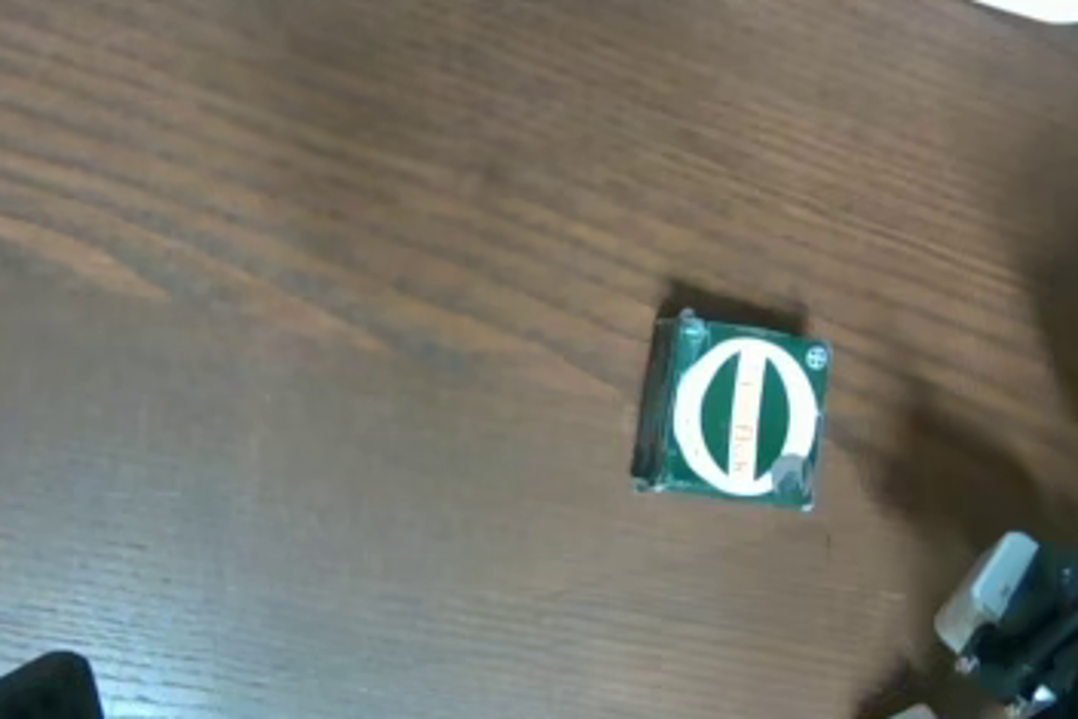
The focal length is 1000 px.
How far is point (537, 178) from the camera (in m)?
0.368
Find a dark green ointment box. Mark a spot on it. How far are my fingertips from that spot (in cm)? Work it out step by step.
Where the fingertips would meet: pixel (562, 712), depth ≈ 9.5 cm
Dark green ointment box: pixel (736, 377), depth ≈ 36.0 cm
Forward = object depth - fingertip depth = 36.0 - 9.5 = 26.5 cm
Right of the fingertips ≈ 6.0 cm
Down from the fingertips ≈ -2.8 cm
Distance = sqrt(forward^2 + right^2 + down^2) = sqrt(26.5^2 + 6.0^2 + (-2.8)^2) = 27.3 cm
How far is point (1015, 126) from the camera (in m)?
0.429
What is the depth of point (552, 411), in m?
0.365
